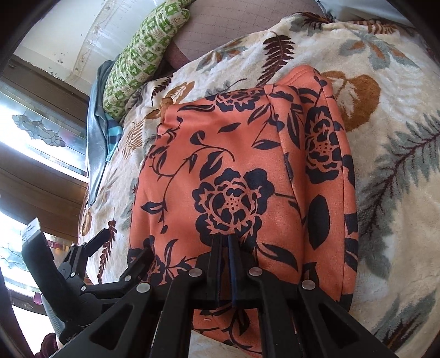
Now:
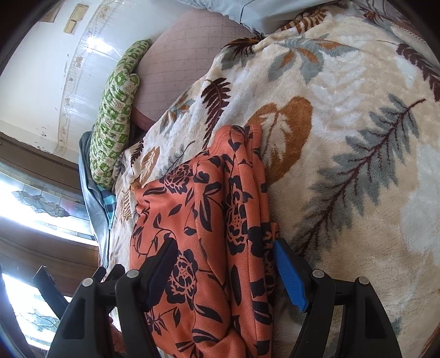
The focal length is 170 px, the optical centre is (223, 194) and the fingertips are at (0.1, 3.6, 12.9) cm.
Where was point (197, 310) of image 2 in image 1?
[263, 251]
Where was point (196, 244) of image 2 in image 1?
[277, 160]
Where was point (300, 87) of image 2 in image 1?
[369, 70]
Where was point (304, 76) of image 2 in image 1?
[373, 64]
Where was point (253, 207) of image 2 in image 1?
[345, 137]
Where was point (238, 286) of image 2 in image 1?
[324, 220]
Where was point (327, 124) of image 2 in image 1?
[392, 105]
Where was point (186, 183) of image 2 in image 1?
[255, 100]
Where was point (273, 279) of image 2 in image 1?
[358, 220]
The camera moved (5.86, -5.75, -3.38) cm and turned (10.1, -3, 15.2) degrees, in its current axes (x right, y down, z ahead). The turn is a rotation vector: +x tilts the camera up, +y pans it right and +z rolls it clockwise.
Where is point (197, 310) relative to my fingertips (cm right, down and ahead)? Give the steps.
Match in image 1: (263, 251)
Lens distortion: too large to triangulate
Estimated depth ≈ 11.6 cm
Right of the camera ≈ -2.1 cm
Down from the camera ≈ 9.7 cm
From the fingertips = (right, down, depth) - fingertips = (-2.1, 9.7, 11.6) - (0.1, 3.6, 12.9) = (-2.2, 6.1, -1.3) cm
Between the fingers? no
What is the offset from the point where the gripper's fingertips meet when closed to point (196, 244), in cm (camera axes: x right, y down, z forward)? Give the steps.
Match in image 1: (277, 160)
Lens distortion: small
Without the rotation = (277, 160) rotated by (-10.1, 3, -15.2) degrees = (278, 176)
Shift in x = 278 - 196 = 82 px
Pixels from centre = 278 - 223 = 55 px
Depth = (focal length · move right - pixels from centre · move ahead) / shift = (170 · 5.86 - 55 · (-3.38)) / 82 = (996.2 - (-185.9)) / 82 = 1182.1 / 82 = 14.4 cm
Right of the camera ≈ -2.4 cm
Down from the camera ≈ 4.4 cm
From the fingertips = (right, down, depth) - fingertips = (-2.4, 4.4, 14.4) - (0.1, 3.6, 12.9) = (-2.5, 0.8, 1.5) cm
Between the fingers? maybe
